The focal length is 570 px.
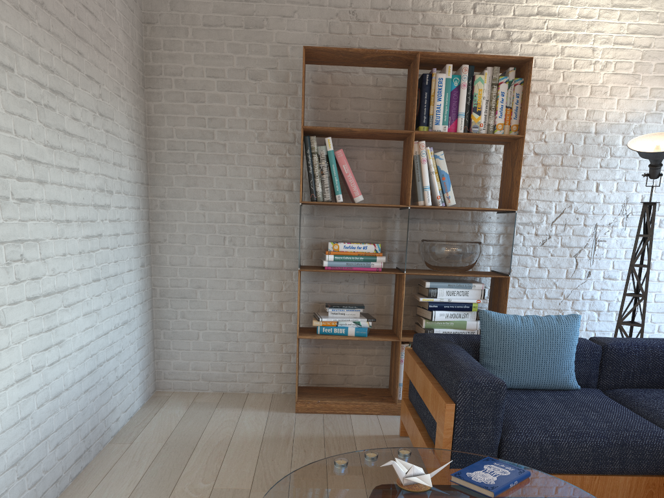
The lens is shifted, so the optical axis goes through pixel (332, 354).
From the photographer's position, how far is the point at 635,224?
388 centimetres

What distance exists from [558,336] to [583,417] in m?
0.53

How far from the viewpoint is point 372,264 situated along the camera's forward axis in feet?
11.7

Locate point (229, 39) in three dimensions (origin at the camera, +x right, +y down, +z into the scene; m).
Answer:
(-0.64, -1.97, 3.54)

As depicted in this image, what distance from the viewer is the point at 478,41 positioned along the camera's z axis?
359 centimetres

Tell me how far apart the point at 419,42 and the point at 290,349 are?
2.16 metres

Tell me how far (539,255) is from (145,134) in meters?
2.75

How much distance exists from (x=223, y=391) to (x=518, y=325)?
7.02 feet

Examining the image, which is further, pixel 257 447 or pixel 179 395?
pixel 179 395

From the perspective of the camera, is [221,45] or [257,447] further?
[221,45]

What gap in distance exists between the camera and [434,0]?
11.6ft

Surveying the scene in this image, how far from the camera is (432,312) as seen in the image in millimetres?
3582

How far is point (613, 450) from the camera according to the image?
90.9 inches

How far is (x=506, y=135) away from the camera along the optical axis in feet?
10.9

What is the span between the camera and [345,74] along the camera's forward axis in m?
3.61

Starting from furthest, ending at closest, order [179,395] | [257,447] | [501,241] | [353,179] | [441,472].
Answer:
[179,395] → [501,241] → [353,179] → [257,447] → [441,472]

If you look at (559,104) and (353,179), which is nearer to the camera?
(353,179)

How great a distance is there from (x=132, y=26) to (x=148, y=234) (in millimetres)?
1207

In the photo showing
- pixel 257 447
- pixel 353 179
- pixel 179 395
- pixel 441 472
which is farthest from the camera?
pixel 179 395

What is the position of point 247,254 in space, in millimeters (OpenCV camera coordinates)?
(-575, -679, 3843)

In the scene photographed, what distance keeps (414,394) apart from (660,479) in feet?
3.88

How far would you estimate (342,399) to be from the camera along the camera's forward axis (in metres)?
3.74

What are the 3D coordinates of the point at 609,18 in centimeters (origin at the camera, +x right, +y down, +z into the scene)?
(176, -213, 358)
